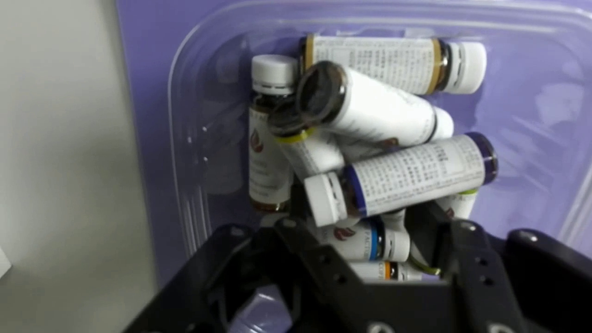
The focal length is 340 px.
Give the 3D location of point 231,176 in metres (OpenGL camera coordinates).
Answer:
(-0.039, -0.005, -0.203)

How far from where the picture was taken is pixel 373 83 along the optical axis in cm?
13.5

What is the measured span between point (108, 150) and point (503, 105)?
0.22 meters

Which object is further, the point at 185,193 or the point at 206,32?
the point at 185,193

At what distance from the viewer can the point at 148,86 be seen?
0.18 m

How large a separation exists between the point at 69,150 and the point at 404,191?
19.1 centimetres

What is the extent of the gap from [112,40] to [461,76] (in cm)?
16.5

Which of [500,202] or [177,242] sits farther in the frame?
[177,242]

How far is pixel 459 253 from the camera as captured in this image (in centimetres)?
10.0

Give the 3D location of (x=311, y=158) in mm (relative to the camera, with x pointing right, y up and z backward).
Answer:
(6, 4, -149)

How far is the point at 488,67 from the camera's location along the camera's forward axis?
0.534ft

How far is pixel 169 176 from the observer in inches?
8.11

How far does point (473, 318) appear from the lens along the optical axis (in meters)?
0.07

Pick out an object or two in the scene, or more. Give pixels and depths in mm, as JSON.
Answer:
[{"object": "blue-banded bottle", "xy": [353, 243], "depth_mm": 187}, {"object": "purple-banded bottle", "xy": [418, 172], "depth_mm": 142}]

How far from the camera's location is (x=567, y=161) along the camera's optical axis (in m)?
0.18

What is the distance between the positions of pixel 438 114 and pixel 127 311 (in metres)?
0.27

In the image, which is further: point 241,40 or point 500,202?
point 500,202

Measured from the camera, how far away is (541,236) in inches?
4.61
